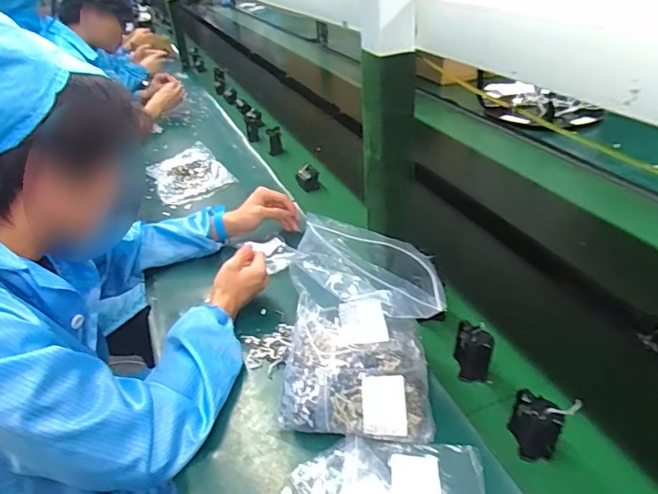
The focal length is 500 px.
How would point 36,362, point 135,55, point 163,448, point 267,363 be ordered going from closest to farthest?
1. point 36,362
2. point 163,448
3. point 267,363
4. point 135,55

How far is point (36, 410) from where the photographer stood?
49.3cm

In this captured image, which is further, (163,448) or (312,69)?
(312,69)

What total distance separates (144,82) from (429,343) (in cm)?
176.9

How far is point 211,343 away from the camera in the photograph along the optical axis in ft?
2.263

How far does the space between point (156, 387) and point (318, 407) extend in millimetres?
202

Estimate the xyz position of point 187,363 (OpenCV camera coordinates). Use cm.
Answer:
(-18.9, 15.5, 65.5)

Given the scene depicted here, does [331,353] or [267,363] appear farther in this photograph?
[267,363]

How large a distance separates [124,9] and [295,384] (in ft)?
4.162

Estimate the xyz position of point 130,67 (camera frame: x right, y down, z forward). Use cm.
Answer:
(-80.4, -72.6, 198.3)

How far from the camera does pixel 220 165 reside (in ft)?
4.212

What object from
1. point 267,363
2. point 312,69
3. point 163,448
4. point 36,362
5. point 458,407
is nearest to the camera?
point 36,362

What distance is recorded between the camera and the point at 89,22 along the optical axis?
1.454 metres

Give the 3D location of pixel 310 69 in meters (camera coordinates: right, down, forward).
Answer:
(-0.086, -0.799, 2.252)

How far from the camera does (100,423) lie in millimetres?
523

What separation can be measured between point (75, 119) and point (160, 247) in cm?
39.2

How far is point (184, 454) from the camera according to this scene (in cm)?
58.9

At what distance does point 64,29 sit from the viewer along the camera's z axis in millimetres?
1405

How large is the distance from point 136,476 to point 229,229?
19.47 inches

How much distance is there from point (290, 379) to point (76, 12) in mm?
1336

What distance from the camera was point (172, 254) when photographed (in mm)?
925

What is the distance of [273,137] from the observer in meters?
1.339

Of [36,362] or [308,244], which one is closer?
[36,362]
